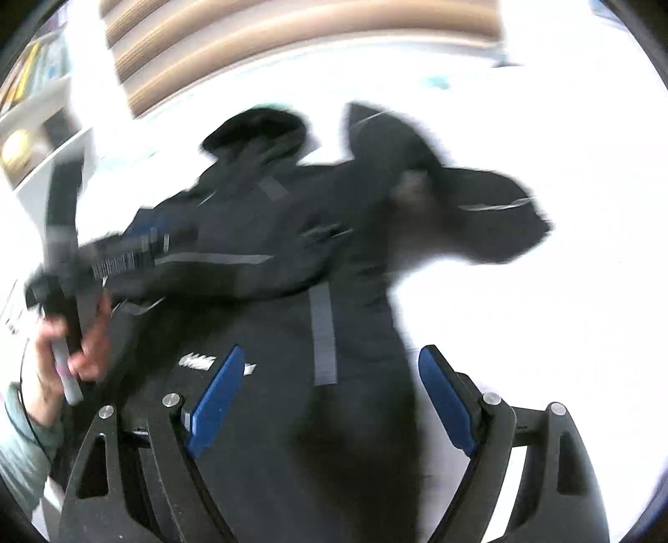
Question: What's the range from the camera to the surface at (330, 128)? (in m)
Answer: 0.535 metres.

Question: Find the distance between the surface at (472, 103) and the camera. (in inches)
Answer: 18.3 inches.

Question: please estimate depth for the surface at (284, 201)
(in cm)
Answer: 39.4 centimetres.

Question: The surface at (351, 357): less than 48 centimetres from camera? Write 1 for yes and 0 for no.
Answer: 1

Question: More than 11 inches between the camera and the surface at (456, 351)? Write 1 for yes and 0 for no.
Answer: 0

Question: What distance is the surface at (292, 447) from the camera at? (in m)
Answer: 0.164 metres.

